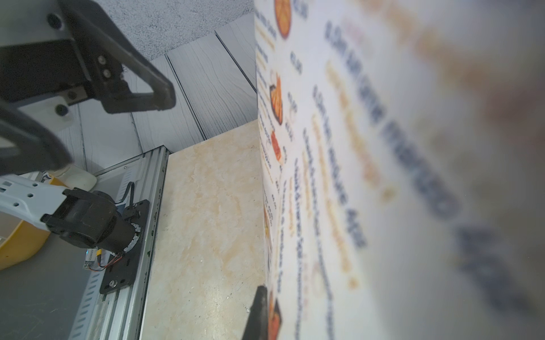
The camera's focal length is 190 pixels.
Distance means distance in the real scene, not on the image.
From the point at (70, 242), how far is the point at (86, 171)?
384 mm.

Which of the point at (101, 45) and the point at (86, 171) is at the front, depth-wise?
The point at (101, 45).

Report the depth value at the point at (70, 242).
341 mm.

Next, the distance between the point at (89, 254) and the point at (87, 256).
5 mm.

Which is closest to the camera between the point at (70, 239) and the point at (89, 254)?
The point at (70, 239).

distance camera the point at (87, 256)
423 mm.

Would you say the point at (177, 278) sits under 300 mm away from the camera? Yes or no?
No.

